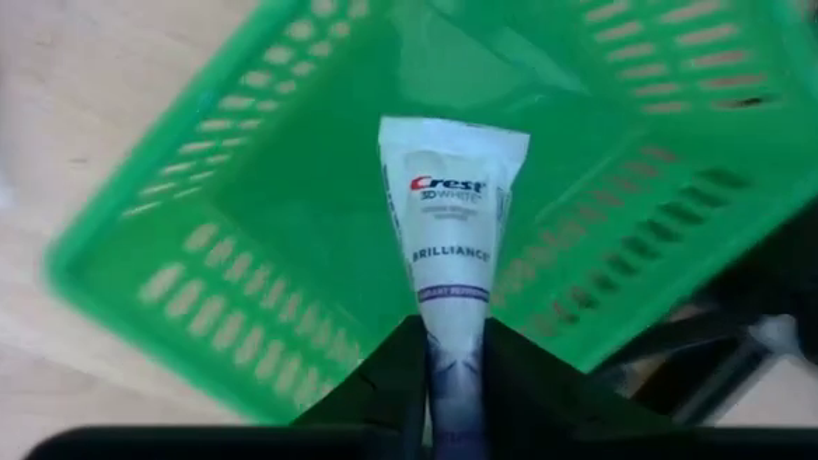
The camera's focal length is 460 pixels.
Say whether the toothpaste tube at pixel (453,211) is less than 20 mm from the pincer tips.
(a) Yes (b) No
(b)
